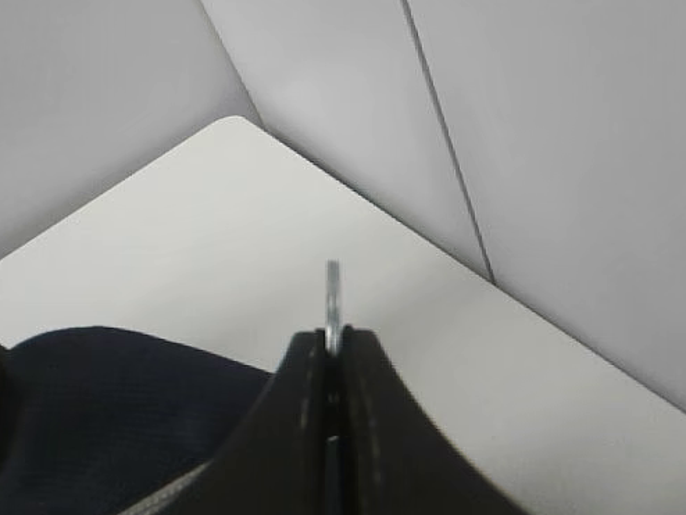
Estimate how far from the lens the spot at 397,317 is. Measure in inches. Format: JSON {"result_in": 16.4}
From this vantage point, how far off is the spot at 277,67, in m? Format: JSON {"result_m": 0.570}
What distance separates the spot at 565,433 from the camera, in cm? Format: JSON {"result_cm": 31.9}
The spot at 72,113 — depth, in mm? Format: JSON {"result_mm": 680}
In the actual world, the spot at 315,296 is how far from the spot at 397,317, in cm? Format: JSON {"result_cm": 6.7}
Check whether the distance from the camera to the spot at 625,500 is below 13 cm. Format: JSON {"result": false}
